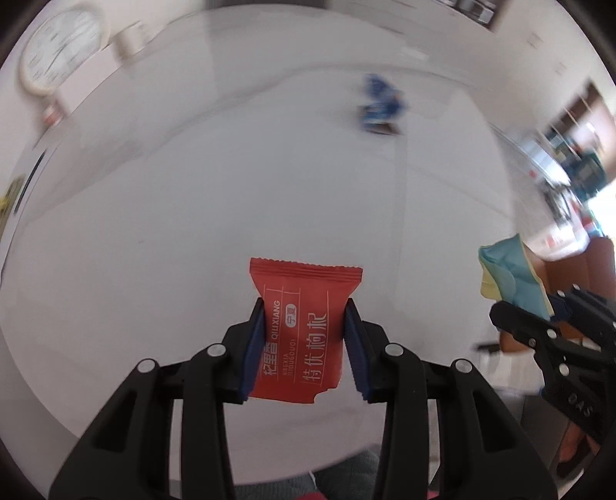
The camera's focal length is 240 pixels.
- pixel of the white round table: (193,239)
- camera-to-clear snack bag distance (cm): no clear snack bag visible
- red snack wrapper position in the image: (302,335)
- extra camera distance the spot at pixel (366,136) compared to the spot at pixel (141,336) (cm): 9
